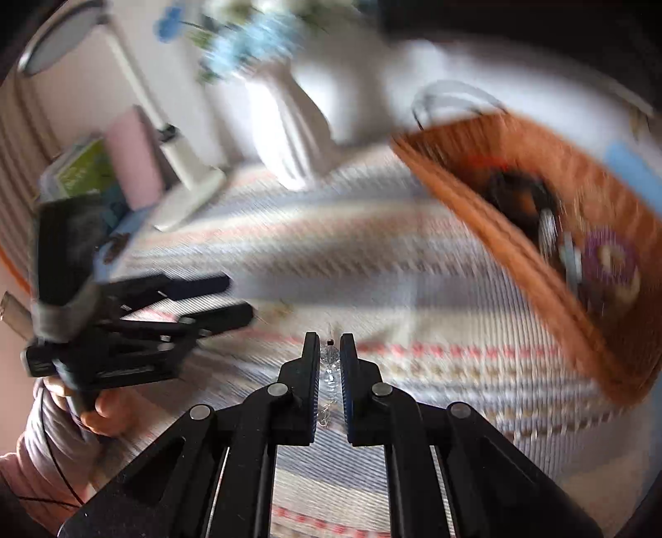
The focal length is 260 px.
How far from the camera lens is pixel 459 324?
15.7 cm

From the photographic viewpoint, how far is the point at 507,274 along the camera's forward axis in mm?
167

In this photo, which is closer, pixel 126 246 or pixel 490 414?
pixel 490 414

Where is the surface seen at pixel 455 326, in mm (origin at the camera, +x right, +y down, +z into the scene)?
(86, 35, 157)

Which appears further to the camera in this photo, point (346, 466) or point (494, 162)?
point (494, 162)

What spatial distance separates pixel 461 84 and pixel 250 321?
398 mm

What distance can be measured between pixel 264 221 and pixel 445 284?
21.1cm

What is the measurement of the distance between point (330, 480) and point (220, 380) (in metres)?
0.113

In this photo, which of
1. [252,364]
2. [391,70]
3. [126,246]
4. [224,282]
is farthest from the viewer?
[126,246]

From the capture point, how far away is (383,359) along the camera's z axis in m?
0.158

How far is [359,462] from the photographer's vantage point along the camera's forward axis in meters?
0.120

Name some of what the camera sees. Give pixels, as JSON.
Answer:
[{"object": "clear beaded chain", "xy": [330, 355]}]

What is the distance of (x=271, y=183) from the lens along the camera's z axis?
34.4 centimetres

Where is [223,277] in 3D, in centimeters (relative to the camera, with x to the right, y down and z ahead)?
(-9.4, 0.1, 21.0)

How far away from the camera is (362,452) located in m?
0.124

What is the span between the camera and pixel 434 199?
23.9cm

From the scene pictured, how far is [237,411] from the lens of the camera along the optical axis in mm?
70

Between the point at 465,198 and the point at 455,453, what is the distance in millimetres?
142
